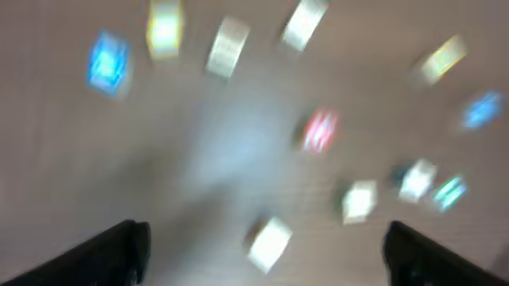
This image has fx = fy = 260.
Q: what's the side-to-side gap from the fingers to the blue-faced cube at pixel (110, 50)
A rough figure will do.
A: Looks like 14 cm left.
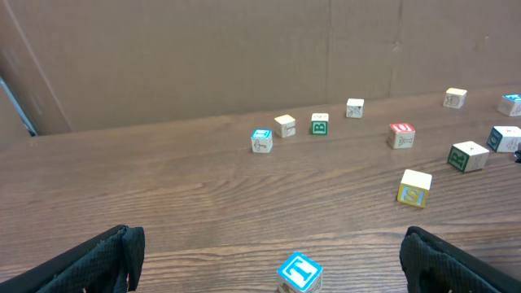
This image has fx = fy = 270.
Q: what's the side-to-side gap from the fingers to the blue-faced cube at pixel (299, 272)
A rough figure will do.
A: Looks like 3 cm right.
